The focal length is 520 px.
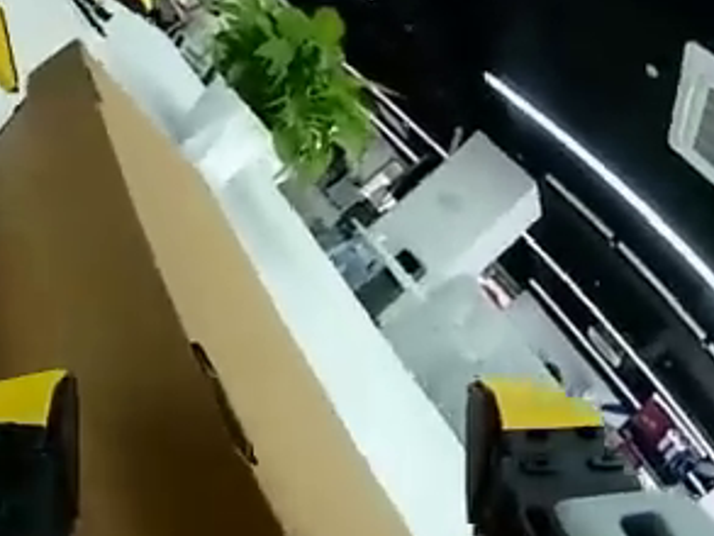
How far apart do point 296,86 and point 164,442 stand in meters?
0.69

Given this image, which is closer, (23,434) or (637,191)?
(23,434)

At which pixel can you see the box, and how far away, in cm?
(144, 388), 13.9 cm

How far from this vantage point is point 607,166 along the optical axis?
12.508ft

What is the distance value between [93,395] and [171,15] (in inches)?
211.10

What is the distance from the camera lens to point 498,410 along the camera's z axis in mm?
99

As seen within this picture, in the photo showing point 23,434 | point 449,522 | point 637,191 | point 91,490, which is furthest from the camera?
point 637,191

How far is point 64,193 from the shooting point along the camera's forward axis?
7.46 inches

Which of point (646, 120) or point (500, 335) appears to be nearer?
point (500, 335)

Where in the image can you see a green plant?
(291, 71)

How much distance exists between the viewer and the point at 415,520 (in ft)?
1.72

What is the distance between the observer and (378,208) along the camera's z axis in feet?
19.51

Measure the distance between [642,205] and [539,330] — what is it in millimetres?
2475

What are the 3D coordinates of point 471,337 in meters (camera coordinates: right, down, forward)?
(0.275, 0.172, 1.204)

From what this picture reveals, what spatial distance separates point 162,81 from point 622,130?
11.030 feet

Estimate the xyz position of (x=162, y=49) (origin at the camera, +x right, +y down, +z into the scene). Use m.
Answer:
(-0.569, -0.637, 1.336)

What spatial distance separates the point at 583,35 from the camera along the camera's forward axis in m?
2.85

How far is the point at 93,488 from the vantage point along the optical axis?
133 millimetres

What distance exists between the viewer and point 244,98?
0.76m
